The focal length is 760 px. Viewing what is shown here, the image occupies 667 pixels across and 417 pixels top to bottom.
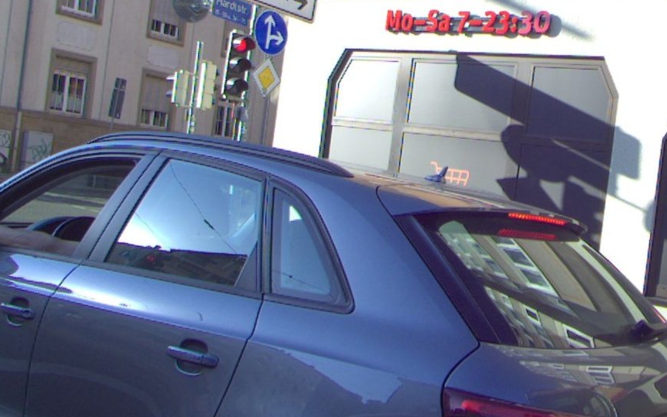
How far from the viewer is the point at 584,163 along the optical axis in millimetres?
9580

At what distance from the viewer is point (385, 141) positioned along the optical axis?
11.8 meters

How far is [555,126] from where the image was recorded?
990cm

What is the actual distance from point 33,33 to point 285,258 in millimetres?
26126

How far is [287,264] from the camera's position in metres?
3.64

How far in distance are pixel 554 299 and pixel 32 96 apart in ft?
89.3

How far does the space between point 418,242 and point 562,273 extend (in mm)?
765

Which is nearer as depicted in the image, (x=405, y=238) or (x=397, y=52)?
(x=405, y=238)

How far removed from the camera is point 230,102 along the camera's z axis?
1332 inches

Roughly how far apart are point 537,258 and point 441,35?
9.02 metres

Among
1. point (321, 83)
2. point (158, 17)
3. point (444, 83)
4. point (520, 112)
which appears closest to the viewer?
point (520, 112)

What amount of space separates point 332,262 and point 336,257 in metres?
0.04

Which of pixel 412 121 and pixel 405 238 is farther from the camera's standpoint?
pixel 412 121

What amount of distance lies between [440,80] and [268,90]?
2456mm

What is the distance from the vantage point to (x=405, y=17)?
454 inches

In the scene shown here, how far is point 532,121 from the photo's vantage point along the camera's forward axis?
33.3 ft

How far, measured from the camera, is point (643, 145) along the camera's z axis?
29.5 ft

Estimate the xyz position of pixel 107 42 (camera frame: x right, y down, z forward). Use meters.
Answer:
(-7.71, -5.66, 29.27)

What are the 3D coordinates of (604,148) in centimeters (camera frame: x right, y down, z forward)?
(348, -75, 940)

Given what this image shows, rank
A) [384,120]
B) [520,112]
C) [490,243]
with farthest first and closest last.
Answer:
[384,120] > [520,112] > [490,243]

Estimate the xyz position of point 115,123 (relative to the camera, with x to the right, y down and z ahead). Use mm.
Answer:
(-7586, -2965, 29817)

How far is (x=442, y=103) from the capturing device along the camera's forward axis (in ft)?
36.4
